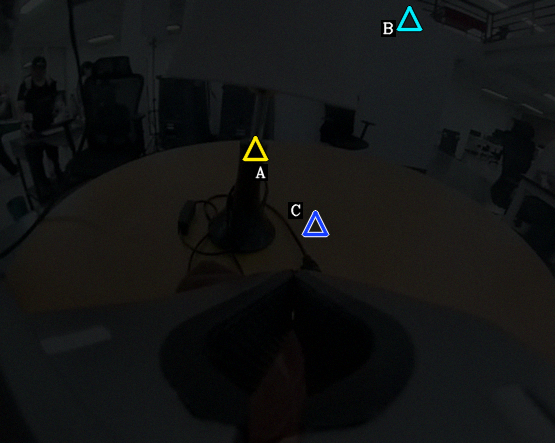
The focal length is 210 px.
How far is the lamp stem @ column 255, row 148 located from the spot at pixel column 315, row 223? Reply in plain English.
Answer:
The estimated distance from the spot at pixel column 315, row 223 to the lamp stem @ column 255, row 148 is 0.17 m.
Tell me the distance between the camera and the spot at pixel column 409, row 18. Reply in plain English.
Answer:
The picture puts the spot at pixel column 409, row 18 at a depth of 1.38 m.
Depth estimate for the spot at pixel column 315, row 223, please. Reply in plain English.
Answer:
Relative to the camera, the spot at pixel column 315, row 223 sits at a depth of 0.34 m.
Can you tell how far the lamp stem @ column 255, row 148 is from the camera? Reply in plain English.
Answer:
The distance between the lens and the lamp stem @ column 255, row 148 is 0.23 m.
